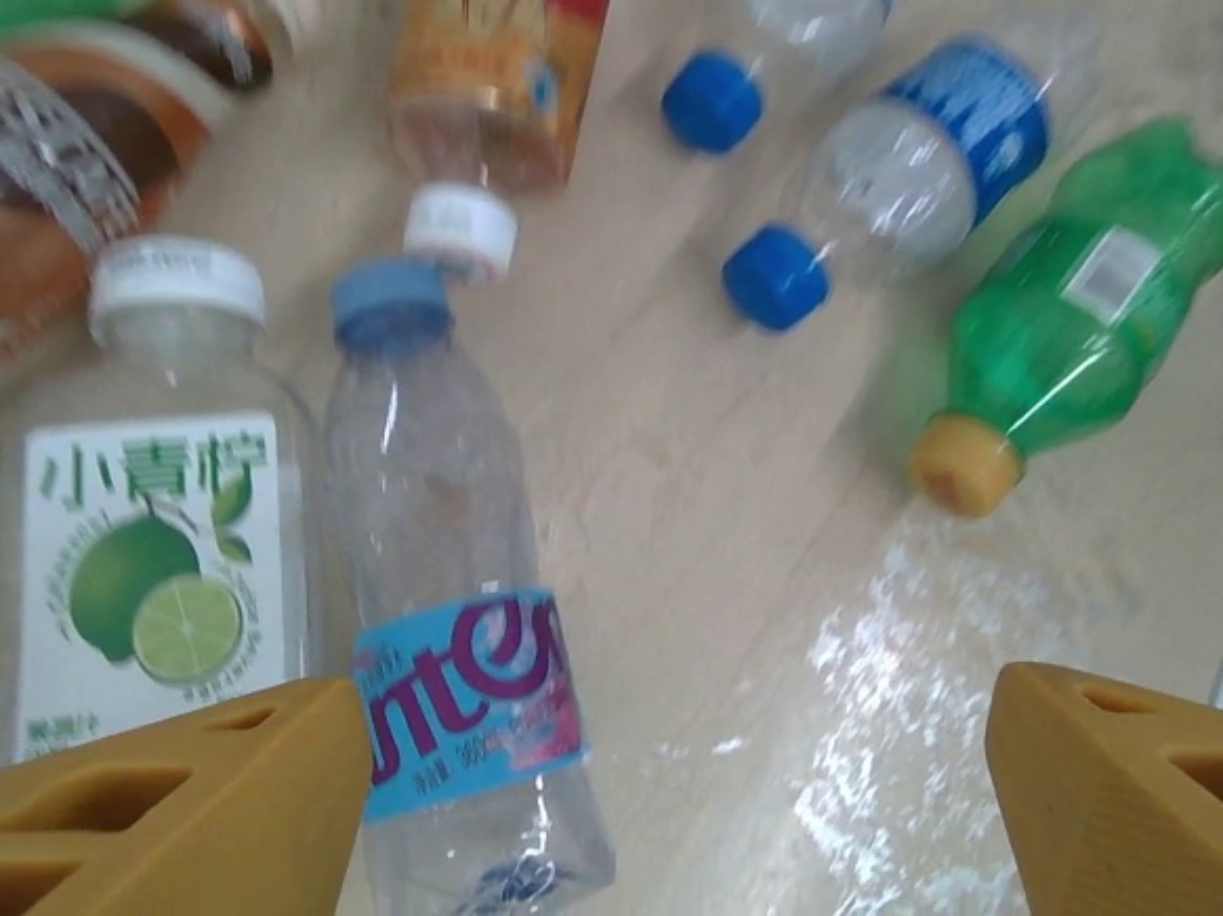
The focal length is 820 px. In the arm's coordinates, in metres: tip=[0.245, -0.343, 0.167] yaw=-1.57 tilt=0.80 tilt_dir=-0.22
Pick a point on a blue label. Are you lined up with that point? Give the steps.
Blue label: at (450, 646)
Going straight down, the gripper lands at: (576, 691)
Error right in the picture: about -0.026 m
Error up in the picture: about 0.009 m
Picture right, in the arm's axes = (cos(yaw), sin(yaw)) = (cos(-1.57), sin(-1.57)) = (0.001, -1.000)
Picture up, in the arm's axes = (-sin(yaw), cos(yaw)) = (1.000, 0.001)
Move = error right * picture right + error up * picture up = -0.026 * (0.001, -1.000) + 0.009 * (1.000, 0.001) = (0.009, 0.026) m
Goal = tip + move = (0.245, -0.343) + (0.009, 0.026) = (0.254, -0.317) m
Length of the move = sqrt(0.009^2 + 0.026^2) = 0.028 m
Lined up (within 0.02 m)? 0.028 >= 0.02, so no
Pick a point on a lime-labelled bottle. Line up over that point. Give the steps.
Lime-labelled bottle: at (158, 517)
Going straight down, the gripper lands at: (576, 691)
Error right in the picture: about -0.095 m
Error up in the picture: about 0.036 m
Picture right, in the arm's axes = (cos(yaw), sin(yaw)) = (cos(-1.57), sin(-1.57)) = (0.001, -1.000)
Picture up, in the arm's axes = (-sin(yaw), cos(yaw)) = (1.000, 0.001)
Move = error right * picture right + error up * picture up = -0.095 * (0.001, -1.000) + 0.036 * (1.000, 0.001) = (0.036, 0.095) m
Goal = tip + move = (0.245, -0.343) + (0.036, 0.095) = (0.281, -0.248) m
Length of the move = sqrt(0.036^2 + 0.095^2) = 0.102 m
Lined up before the move (within 0.02 m)? 0.102 >= 0.02, so no
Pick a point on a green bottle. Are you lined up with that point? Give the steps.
Green bottle: at (1083, 297)
Going straight down, the gripper lands at: (576, 691)
Error right in the picture: about 0.146 m
Error up in the picture: about 0.111 m
Picture right, in the arm's axes = (cos(yaw), sin(yaw)) = (cos(-1.57), sin(-1.57)) = (0.001, -1.000)
Picture up, in the arm's axes = (-sin(yaw), cos(yaw)) = (1.000, 0.001)
Move = error right * picture right + error up * picture up = 0.146 * (0.001, -1.000) + 0.111 * (1.000, 0.001) = (0.111, -0.146) m
Goal = tip + move = (0.245, -0.343) + (0.111, -0.146) = (0.356, -0.489) m
Length of the move = sqrt(0.111^2 + (-0.146)^2) = 0.183 m
Lined up (within 0.02 m)? 0.183 >= 0.02, so no
